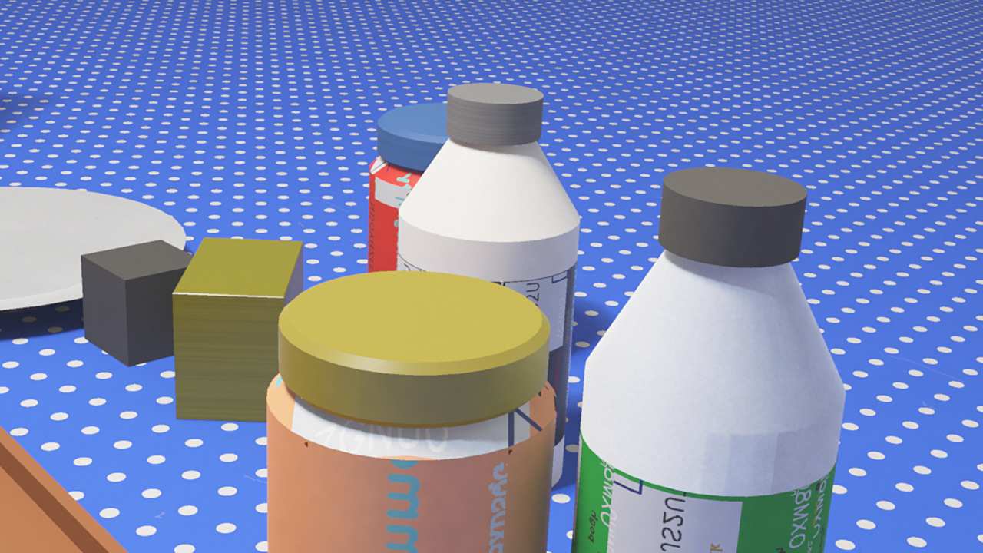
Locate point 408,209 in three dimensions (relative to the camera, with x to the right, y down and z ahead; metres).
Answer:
(-0.026, -0.021, 0.449)

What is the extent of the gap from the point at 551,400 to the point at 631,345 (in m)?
0.031

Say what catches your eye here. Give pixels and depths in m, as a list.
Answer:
- jar [410, 418]: 0.296 m
- cube [132, 299]: 0.544 m

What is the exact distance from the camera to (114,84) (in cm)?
102.0

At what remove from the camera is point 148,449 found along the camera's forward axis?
1.596 feet

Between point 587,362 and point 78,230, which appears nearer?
point 587,362

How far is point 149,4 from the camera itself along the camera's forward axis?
4.442ft

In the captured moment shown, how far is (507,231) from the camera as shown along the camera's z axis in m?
0.432

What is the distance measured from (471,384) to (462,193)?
0.484 ft

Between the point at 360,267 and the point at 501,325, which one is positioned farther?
the point at 360,267

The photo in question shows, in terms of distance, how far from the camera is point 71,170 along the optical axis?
807 millimetres

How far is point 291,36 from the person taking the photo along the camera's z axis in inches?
48.57

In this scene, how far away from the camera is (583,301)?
2.114ft

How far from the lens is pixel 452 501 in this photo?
0.301m

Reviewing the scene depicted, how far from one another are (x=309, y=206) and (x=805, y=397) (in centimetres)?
50.0

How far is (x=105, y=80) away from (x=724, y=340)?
0.825 m

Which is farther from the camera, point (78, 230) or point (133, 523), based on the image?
point (78, 230)

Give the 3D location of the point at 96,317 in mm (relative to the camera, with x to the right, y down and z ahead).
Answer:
(-156, 16, 564)
